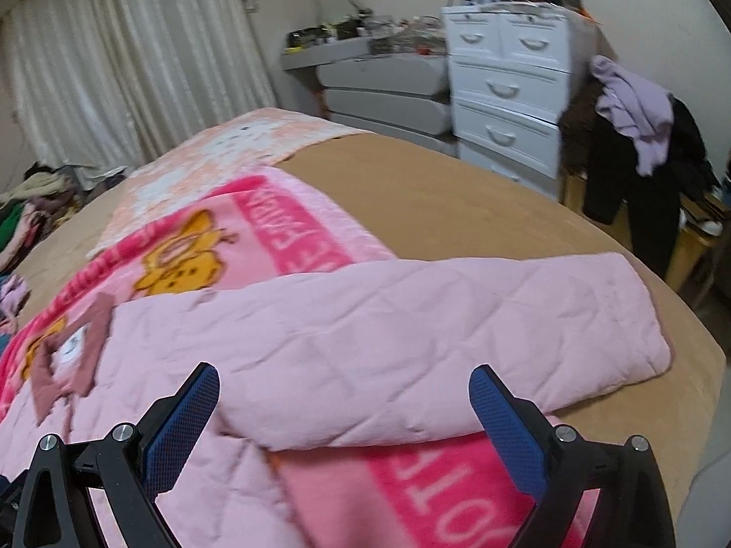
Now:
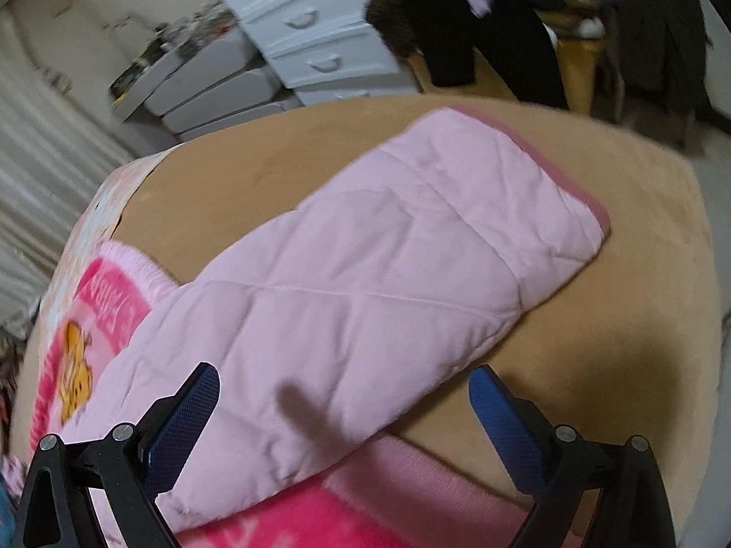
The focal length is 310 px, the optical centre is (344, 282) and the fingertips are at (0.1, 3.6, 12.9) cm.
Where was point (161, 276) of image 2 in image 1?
[372, 238]
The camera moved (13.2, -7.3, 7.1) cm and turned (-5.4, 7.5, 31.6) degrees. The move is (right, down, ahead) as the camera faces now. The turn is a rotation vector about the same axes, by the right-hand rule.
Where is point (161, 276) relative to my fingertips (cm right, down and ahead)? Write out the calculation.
In image 1: (372, 238)
Lens distortion: too large to triangulate
Depth by eye ≈ 26.7 cm
Right of the camera ≈ -18.0 cm
Down from the camera ≈ -0.5 cm
From the fingertips = (right, down, depth) − fingertips = (-18.0, -0.5, 26.7) − (0.1, 3.6, 12.9) = (-18.1, -4.1, 13.8) cm
Would the fingertips close on that exact spot? no
